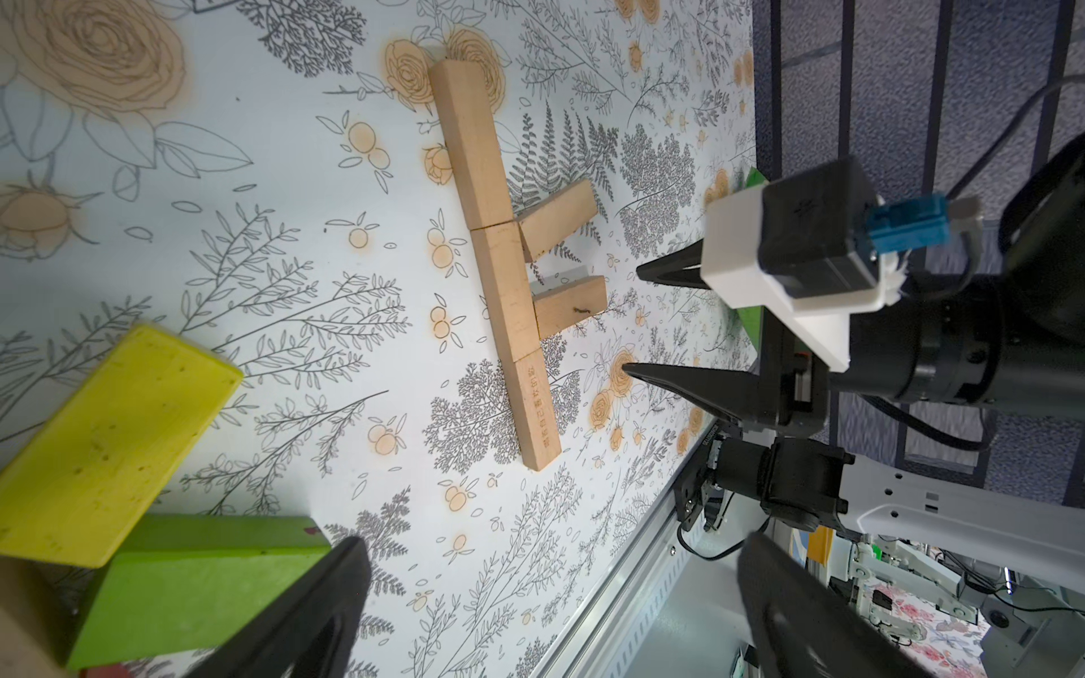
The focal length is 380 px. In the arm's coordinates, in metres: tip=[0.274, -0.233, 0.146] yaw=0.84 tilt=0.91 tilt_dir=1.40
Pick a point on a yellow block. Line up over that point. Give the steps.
Yellow block: at (111, 441)
Where the gripper would land: (353, 446)
Error right in the image ≈ -0.074 m
Error up in the image ≈ 0.024 m
Image right, in the arm's axes = (cos(yaw), sin(yaw)) = (cos(0.84), sin(0.84)) = (0.667, 0.745)
Image up, in the arm's axes = (-sin(yaw), cos(yaw)) = (-0.745, 0.667)
Move = error right · image right + error up · image up = -0.074 · (0.667, 0.745) + 0.024 · (-0.745, 0.667) = (-0.067, -0.039) m
Goal = tip + move = (0.274, -0.233) + (-0.067, -0.039) = (0.207, -0.272) m
Length of the move = √((-0.067)² + (-0.039)²) = 0.078 m
Lined up to begin with (within 0.02 m)? 0.078 ≥ 0.02, so no
